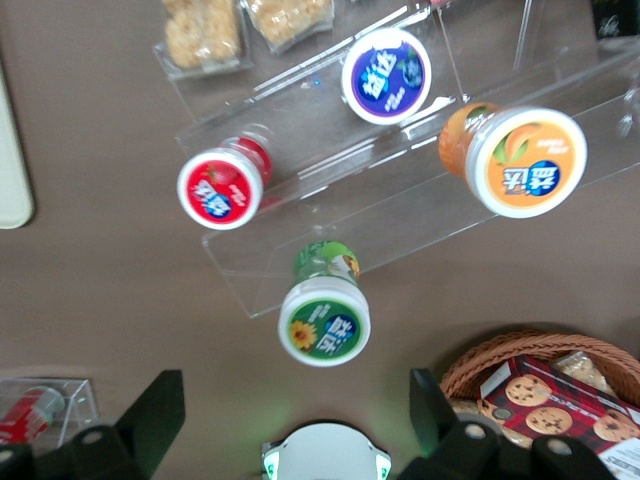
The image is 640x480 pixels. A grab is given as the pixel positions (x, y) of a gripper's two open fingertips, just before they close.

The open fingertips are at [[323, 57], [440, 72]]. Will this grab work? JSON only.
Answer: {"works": true}

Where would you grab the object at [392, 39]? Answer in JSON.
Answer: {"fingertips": [[374, 16], [387, 136]]}

